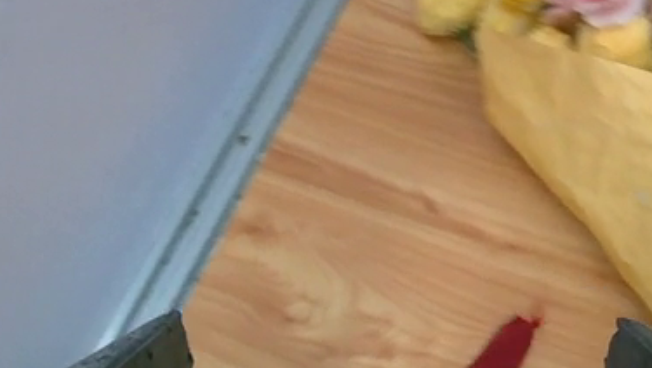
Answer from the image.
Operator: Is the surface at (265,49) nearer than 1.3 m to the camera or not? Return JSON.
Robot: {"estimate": true}
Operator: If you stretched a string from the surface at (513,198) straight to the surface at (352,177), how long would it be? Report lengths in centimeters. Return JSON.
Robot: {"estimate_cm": 10.1}
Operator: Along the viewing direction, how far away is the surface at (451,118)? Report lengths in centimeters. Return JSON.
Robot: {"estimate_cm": 48.1}
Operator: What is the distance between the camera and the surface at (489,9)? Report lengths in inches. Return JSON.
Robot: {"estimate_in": 18.1}
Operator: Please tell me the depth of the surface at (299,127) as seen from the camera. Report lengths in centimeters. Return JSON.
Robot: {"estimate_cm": 49.8}
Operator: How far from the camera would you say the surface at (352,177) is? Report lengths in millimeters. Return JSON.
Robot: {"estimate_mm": 475}
